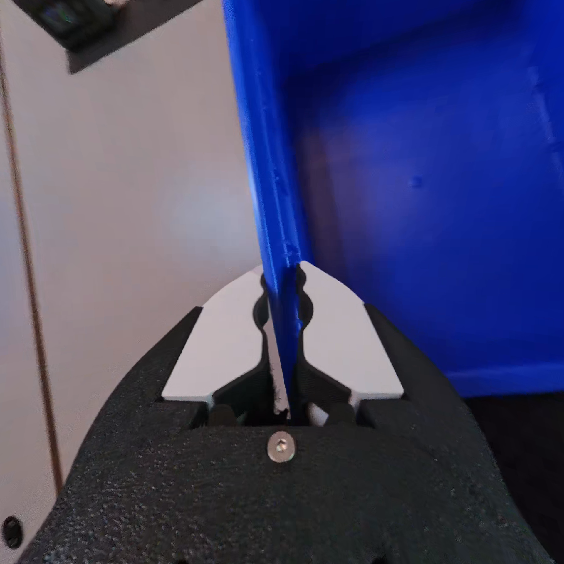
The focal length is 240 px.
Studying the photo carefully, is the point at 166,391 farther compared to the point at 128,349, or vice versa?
the point at 128,349

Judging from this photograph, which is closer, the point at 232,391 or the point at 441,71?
the point at 232,391

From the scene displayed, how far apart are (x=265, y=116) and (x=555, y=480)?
0.293 m

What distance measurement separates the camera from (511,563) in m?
0.036

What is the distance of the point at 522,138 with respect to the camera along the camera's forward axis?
17.5 centimetres

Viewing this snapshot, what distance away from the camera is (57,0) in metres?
0.246

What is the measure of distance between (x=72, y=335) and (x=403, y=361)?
33.9cm

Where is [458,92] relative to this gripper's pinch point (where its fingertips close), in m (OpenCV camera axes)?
(0.138, -0.140, 0.042)

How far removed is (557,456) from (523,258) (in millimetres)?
129

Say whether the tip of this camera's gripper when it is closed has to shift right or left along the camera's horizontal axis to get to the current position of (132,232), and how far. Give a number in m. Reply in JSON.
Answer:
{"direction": "left", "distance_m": 0.162}

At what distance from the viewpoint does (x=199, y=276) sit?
0.235m

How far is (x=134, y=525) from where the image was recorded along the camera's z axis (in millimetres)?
40

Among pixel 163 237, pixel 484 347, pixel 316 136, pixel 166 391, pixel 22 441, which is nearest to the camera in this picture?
pixel 166 391

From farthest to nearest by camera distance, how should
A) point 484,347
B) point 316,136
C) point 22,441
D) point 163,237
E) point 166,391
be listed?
1. point 22,441
2. point 163,237
3. point 316,136
4. point 484,347
5. point 166,391

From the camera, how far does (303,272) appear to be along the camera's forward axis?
0.379 ft

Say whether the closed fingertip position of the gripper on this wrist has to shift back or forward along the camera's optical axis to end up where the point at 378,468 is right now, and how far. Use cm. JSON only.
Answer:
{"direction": "back", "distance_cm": 9.8}

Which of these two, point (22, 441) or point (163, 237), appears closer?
point (163, 237)

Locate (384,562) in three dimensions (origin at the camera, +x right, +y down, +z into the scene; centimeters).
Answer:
(1.6, 4.4, 3.7)

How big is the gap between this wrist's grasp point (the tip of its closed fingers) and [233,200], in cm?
12.0

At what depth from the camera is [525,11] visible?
17.4 centimetres

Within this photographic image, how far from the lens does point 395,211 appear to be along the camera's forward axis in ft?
0.636

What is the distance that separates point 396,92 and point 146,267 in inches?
11.11

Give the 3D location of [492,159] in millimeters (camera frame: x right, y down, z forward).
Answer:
(159, -93, 179)

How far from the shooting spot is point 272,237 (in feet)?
0.408

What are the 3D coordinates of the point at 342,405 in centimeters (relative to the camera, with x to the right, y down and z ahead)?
(1.5, 3.2, 6.0)

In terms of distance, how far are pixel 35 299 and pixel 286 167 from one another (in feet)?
1.104

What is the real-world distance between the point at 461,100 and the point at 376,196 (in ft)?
0.310
